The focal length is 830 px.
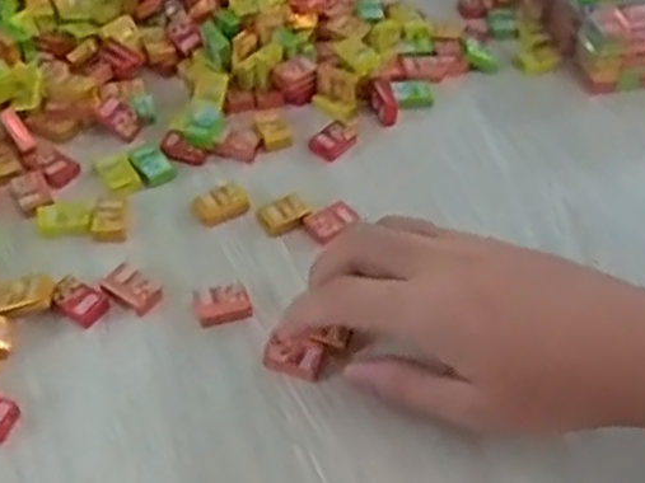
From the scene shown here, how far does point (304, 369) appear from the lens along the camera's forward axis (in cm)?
37.6

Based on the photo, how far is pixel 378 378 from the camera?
0.351m

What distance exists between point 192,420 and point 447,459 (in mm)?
110

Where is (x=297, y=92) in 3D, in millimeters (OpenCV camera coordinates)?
(-15, -91, 507)

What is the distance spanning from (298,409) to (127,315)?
95 mm

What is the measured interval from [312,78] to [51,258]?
19.3cm

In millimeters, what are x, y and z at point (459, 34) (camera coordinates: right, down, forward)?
(95, -142, 575)

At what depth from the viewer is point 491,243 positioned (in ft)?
1.144

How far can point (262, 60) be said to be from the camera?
0.503m

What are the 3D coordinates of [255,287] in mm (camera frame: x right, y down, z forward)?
(-34, 23, 416)

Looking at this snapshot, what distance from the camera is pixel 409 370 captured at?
343mm

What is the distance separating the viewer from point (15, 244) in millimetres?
417

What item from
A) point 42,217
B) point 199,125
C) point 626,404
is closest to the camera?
point 626,404

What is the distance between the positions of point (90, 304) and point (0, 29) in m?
0.203

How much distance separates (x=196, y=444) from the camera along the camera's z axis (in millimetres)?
353

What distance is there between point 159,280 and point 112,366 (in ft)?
0.171

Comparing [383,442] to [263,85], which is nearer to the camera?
[383,442]

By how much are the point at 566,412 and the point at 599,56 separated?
30.1 centimetres

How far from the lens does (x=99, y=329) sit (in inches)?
15.42

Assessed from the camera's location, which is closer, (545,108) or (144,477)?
(144,477)

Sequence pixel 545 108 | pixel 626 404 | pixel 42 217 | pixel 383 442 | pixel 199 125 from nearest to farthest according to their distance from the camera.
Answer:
pixel 626 404, pixel 383 442, pixel 42 217, pixel 199 125, pixel 545 108

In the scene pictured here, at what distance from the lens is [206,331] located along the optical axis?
0.393 meters

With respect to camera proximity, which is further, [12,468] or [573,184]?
[573,184]
